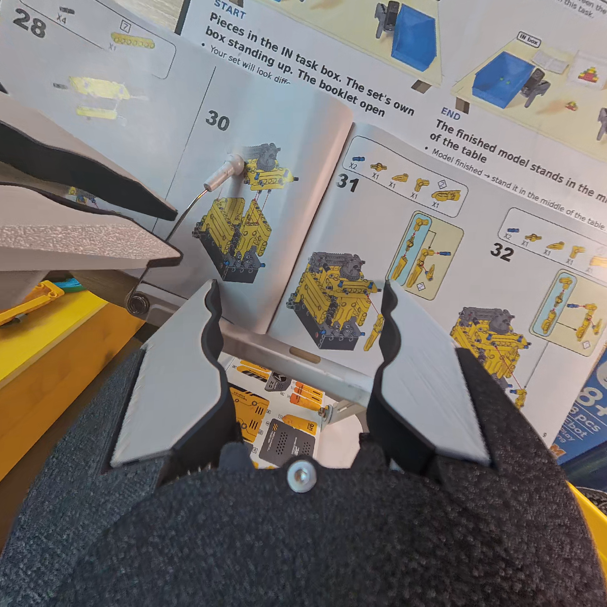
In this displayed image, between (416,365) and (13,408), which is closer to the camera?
(416,365)

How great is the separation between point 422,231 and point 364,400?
9.8 centimetres

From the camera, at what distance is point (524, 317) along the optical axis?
145 mm

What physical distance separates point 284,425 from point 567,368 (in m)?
0.234

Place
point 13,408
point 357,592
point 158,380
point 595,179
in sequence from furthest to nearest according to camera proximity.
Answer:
point 13,408, point 595,179, point 158,380, point 357,592

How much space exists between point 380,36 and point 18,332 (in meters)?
0.394

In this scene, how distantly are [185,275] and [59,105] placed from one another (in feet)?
0.370

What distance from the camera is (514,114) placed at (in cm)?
13.9

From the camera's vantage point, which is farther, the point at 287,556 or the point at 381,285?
the point at 381,285

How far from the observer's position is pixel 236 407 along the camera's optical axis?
27.8 centimetres

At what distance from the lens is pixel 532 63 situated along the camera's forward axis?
0.454 feet

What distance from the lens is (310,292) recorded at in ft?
0.486

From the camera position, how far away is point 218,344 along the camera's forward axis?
10.6 cm

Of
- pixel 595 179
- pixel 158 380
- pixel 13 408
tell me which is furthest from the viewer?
pixel 13 408

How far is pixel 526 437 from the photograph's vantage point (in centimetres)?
6.2

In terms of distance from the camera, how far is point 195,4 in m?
0.145

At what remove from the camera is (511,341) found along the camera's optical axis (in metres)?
0.146

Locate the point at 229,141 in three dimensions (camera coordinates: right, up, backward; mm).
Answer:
(-40, 87, -143)

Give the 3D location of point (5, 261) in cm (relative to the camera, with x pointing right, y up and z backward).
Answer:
(-8.8, 1.2, -7.9)

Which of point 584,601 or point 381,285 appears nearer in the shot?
point 584,601

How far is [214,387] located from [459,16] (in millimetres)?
213

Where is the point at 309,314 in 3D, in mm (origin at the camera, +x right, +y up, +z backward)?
(3, -6, -149)

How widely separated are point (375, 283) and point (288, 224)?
0.190ft
